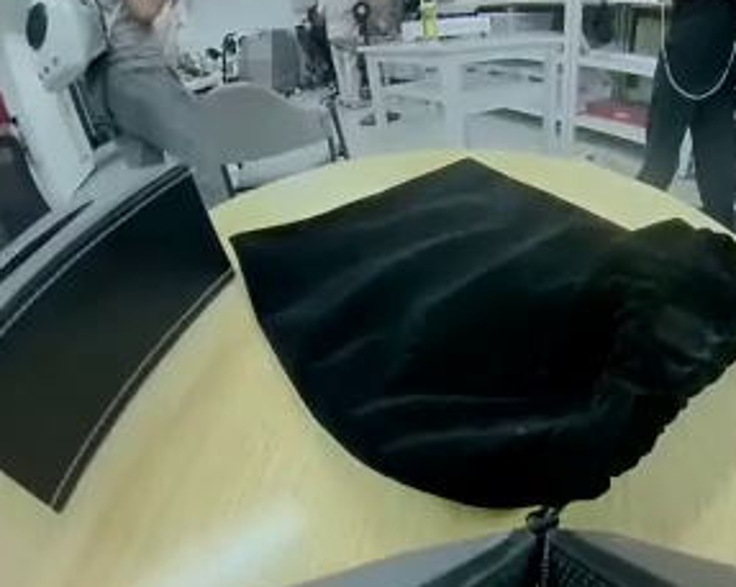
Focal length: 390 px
[request] Does the surface at x=283, y=139 appear deeper in the image than the surface at x=411, y=314?
[reply] Yes
[request] Calculate the distance from the surface at x=270, y=521 to the bag at x=475, y=324. Answer in cm. Number only.
[reply] 13
[request] Which is further off, the bag at x=475, y=324 or the surface at x=601, y=193?
[reply] surface at x=601, y=193
[request] Tell me by how much the surface at x=588, y=39 is farther from the camera than the surface at x=270, y=521. Answer in cm. Number only.
[reply] 195
[request] What depth would a depth sensor at the camera report for the surface at x=473, y=32 in cm? Number only.
[reply] 150
[request] The surface at x=519, y=311 is how far from the camera in cm? Number only.
[reply] 19
[request] How far is the surface at x=283, y=139 located from the surface at x=473, y=32 in cm? Number only.
[reply] 90
[request] how far apart the surface at x=588, y=39 and the surface at x=519, y=311
Answer in cm. Number only.
[reply] 289
